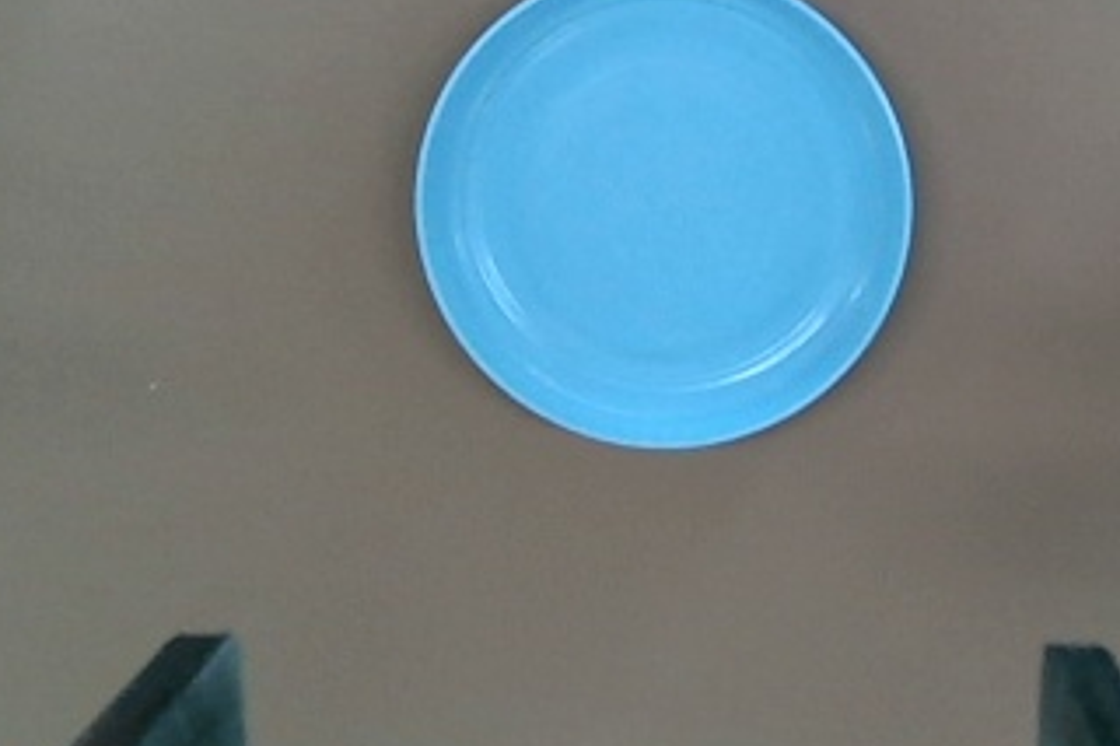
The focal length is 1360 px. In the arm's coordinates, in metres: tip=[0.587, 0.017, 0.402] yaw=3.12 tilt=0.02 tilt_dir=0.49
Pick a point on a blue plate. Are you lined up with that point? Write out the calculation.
Blue plate: at (659, 176)
Spot straight below the gripper: (723, 207)
Gap right in the picture: about -0.025 m
Gap up in the picture: about 0.013 m
Picture right, in the arm's axes = (cos(yaw), sin(yaw)) = (cos(3.12), sin(3.12)) = (-1.000, 0.022)
Picture up, in the arm's axes = (-sin(yaw), cos(yaw)) = (-0.022, -1.000)
Move = gap right * picture right + gap up * picture up = -0.025 * (-1.000, 0.022) + 0.013 * (-0.022, -1.000) = (0.025, -0.014) m
Target = tip + move = (0.587, 0.017) + (0.025, -0.014) = (0.612, 0.003) m
Length of the move = sqrt(0.025^2 + (-0.014)^2) = 0.029 m
Lined up (within 0.02 m)? 0.029 >= 0.02, so no
